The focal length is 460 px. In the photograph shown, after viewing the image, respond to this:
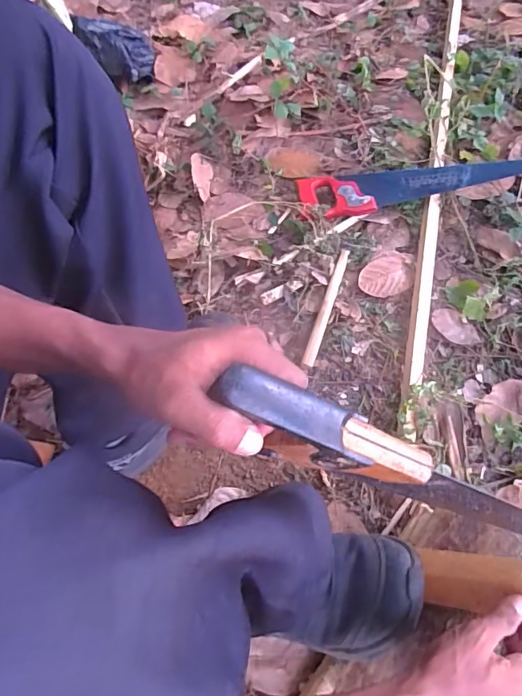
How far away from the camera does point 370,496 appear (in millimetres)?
605

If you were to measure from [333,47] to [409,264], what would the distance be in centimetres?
64.5

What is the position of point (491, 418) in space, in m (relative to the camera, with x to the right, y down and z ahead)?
(0.314, 0.090, 0.579)

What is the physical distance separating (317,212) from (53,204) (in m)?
0.44

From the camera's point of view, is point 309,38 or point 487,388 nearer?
point 487,388

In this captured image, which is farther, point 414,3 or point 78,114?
point 414,3

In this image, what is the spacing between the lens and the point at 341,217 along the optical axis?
760 millimetres

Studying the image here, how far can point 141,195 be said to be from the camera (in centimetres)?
52.3

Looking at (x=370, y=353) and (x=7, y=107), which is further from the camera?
(x=370, y=353)

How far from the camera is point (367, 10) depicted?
1.00m

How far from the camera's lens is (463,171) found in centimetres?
70.0

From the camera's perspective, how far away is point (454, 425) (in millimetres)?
604

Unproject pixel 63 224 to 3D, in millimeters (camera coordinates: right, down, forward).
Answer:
(-168, -117, 447)

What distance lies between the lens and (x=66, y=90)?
420 mm

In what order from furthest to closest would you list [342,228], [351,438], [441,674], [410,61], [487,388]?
1. [410,61]
2. [342,228]
3. [487,388]
4. [441,674]
5. [351,438]

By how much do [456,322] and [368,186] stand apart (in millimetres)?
288

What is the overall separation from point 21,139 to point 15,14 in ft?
0.32

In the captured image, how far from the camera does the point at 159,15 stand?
1089 millimetres

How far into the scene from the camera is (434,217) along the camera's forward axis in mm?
719

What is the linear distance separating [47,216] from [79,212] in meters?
0.03

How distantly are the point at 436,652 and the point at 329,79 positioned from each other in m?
0.97

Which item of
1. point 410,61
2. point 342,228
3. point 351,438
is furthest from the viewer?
point 410,61

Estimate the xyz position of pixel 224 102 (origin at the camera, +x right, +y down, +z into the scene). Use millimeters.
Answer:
(-65, -532, 964)
